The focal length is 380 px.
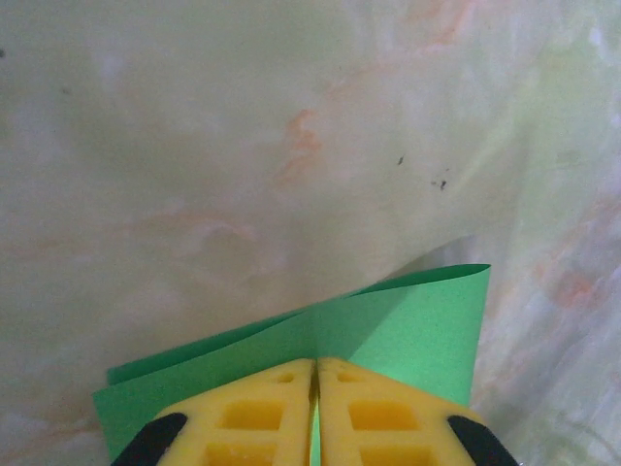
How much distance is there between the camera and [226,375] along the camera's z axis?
80 mm

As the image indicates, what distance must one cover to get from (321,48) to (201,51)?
2.3 centimetres

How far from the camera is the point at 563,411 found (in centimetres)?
18.6

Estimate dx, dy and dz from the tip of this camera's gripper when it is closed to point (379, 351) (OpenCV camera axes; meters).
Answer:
(0.017, 0.002, 0.005)

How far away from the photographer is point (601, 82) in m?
0.125

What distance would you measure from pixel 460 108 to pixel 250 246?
0.207ft

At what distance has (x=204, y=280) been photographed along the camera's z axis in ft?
0.239

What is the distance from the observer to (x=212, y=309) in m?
0.075

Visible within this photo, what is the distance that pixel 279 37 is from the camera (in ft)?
0.223

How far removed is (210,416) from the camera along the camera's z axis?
6.4 cm

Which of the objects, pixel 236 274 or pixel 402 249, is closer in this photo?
pixel 236 274

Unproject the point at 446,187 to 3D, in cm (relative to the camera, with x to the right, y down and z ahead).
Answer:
(3.6, -1.2, 10.1)

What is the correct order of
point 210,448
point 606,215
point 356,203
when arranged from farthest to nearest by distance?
point 606,215 → point 356,203 → point 210,448

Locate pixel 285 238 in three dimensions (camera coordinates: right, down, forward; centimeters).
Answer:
(-0.5, 0.1, 8.0)

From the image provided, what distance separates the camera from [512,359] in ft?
0.475

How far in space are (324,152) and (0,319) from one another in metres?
0.062

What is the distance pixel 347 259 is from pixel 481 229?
49 millimetres

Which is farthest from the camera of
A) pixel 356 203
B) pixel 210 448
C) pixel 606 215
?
pixel 606 215

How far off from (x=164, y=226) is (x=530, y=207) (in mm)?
113

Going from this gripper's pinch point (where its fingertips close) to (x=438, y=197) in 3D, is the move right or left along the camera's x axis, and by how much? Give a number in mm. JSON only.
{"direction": "right", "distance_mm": 32}

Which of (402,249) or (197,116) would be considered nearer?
(197,116)

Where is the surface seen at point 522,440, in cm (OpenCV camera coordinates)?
(9.5, 9.3, 17.0)

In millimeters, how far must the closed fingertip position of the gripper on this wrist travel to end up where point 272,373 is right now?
17

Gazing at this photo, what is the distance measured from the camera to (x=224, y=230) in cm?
7.2

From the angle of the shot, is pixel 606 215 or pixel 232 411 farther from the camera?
pixel 606 215

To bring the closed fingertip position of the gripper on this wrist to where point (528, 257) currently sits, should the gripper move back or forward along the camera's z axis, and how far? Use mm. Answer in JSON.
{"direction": "forward", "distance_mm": 36}

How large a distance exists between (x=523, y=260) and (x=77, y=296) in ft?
0.427
